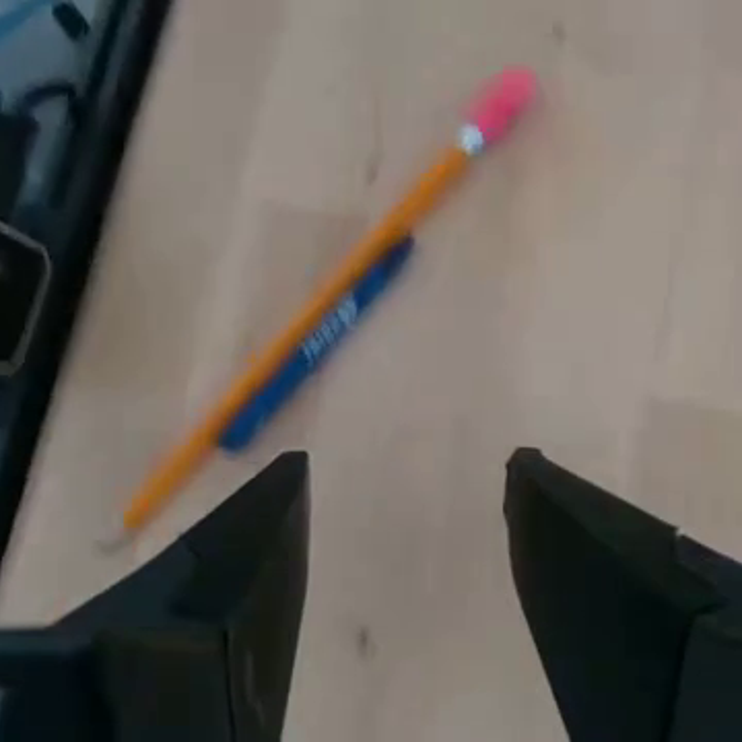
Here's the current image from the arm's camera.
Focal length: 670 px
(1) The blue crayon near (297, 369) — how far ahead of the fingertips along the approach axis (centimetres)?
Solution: Approx. 10.2cm
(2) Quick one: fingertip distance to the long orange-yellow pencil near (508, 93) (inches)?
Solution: Approx. 6.0in
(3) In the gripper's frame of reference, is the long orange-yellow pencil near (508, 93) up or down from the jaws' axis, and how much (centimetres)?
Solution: Up by 6.3cm
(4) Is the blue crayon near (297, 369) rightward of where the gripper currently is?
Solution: No
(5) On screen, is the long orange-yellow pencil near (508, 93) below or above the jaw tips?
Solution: Above
